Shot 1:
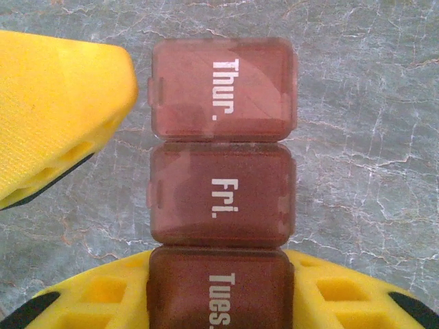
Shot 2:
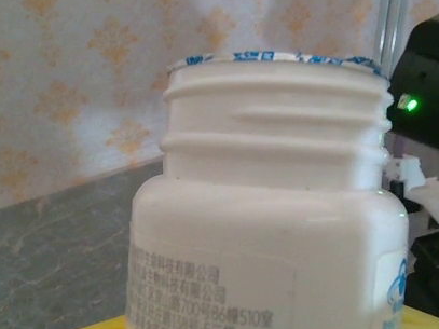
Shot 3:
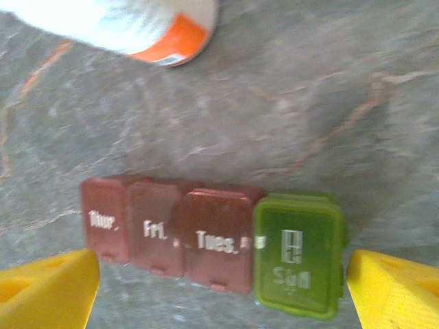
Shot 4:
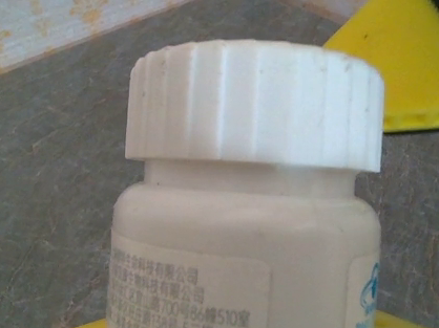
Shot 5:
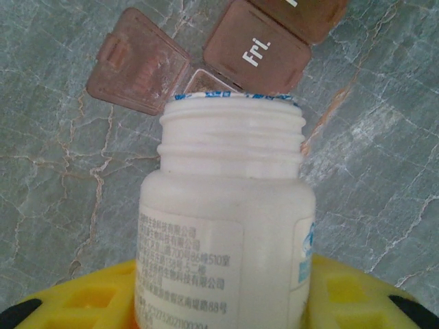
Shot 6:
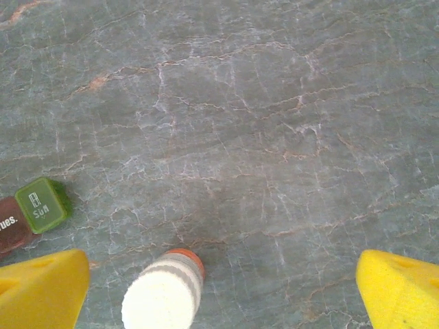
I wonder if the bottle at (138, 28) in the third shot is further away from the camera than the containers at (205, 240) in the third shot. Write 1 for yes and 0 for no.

0

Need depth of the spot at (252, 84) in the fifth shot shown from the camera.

11 cm

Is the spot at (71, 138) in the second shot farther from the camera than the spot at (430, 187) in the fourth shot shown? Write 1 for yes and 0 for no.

1

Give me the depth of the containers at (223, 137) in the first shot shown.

7 cm

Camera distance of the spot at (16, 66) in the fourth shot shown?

53 cm

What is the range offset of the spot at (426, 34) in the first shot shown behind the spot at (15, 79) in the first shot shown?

10 cm

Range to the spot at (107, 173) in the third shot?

15 cm

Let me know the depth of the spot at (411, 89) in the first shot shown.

17 cm

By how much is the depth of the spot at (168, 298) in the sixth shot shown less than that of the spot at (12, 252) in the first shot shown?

10 cm

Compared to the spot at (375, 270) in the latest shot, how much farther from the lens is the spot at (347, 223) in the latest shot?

15 cm

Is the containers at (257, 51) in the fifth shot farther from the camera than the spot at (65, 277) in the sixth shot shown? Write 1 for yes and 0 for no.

1

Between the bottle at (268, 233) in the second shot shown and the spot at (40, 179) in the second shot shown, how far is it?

52 cm

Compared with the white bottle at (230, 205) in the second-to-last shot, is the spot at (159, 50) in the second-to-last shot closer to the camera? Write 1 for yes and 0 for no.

0

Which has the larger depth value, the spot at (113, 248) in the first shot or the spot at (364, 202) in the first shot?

The spot at (113, 248) in the first shot

